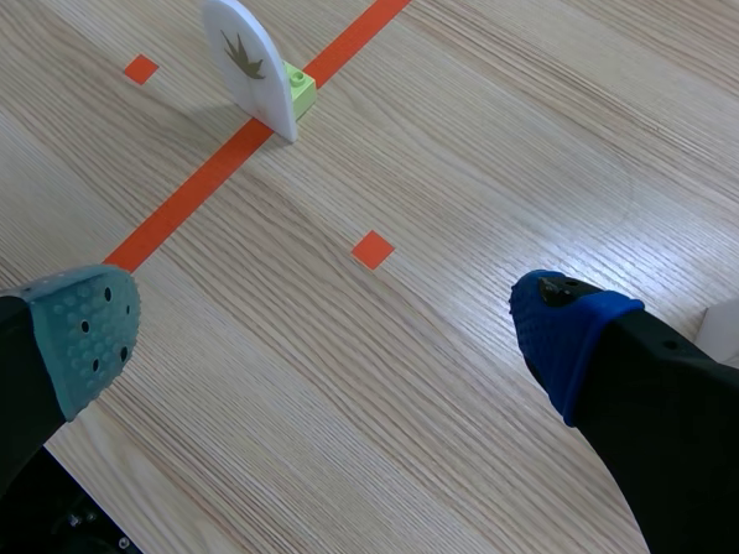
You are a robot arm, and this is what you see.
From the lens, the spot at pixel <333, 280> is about 299 millimetres away.
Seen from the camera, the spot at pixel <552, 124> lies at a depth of 329 millimetres.
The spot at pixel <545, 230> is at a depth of 307 millimetres.
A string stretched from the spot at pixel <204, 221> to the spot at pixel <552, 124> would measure 242 millimetres.
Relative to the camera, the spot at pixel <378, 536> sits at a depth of 258 millimetres.
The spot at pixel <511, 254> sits 303 millimetres from the camera.
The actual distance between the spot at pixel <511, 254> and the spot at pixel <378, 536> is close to 181 millimetres.
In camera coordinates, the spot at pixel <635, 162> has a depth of 320 millimetres.
